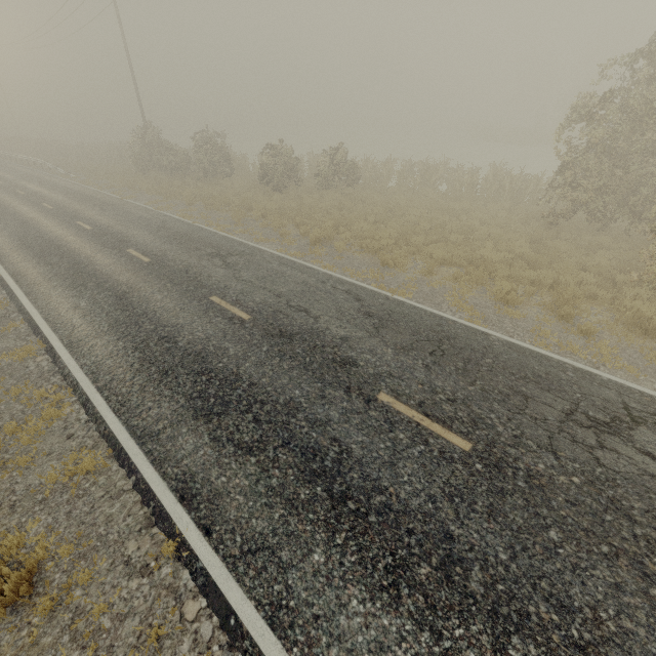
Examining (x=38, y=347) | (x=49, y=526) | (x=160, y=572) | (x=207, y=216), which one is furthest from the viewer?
(x=207, y=216)

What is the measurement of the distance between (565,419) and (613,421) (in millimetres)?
815

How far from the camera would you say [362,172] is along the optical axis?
2384cm

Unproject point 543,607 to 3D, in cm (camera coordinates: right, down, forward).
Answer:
(238, 308, 361)

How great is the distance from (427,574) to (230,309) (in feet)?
23.6

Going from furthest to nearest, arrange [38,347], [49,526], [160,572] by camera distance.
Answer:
[38,347] > [49,526] > [160,572]

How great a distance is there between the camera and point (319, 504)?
4.61m

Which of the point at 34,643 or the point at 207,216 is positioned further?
the point at 207,216

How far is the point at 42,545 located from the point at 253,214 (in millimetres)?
14596

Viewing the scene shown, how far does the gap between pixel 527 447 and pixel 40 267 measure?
15447mm

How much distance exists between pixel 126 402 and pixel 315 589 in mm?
4788

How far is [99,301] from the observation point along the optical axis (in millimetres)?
9492

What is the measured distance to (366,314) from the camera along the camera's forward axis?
8.68 metres

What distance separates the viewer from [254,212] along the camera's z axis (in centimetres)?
1628

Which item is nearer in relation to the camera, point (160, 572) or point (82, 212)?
point (160, 572)

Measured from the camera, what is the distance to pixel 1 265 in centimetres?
1197

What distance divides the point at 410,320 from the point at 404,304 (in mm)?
839

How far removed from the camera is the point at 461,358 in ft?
23.4

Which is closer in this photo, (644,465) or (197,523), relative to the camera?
(197,523)

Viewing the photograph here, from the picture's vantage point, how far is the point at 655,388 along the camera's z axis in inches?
259

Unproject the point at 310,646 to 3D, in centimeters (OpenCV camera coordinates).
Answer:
(-19, 336, 346)
